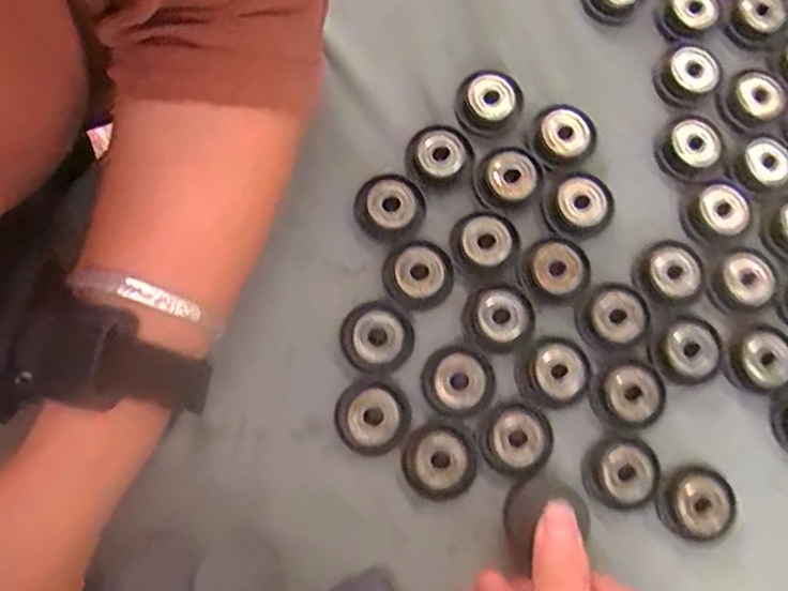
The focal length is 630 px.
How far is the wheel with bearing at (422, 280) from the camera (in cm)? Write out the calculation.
Edges: (382, 275), (453, 275)
True size ≈ 3.2 cm
Size in pixels = 453 − 382 = 71 px
Distance from the camera = focal length × true size / size in pixels = 630 × 3.2 / 71 = 28.4 cm
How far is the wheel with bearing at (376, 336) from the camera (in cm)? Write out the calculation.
Edges: (339, 336), (414, 336)
True size ≈ 3.3 cm
Size in pixels = 414 − 339 = 75 px
Distance from the camera = focal length × true size / size in pixels = 630 × 3.3 / 75 = 27.7 cm
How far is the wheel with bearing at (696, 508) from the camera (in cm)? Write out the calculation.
Edges: (656, 503), (736, 503)
True size ≈ 3.4 cm
Size in pixels = 736 − 656 = 80 px
Distance from the camera = focal length × true size / size in pixels = 630 × 3.4 / 80 = 26.8 cm
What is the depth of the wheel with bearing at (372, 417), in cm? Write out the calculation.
Edges: (372, 379), (372, 456)
True size ≈ 3.3 cm
Size in pixels = 456 − 379 = 77 px
Distance from the camera = focal length × true size / size in pixels = 630 × 3.3 / 77 = 27.0 cm
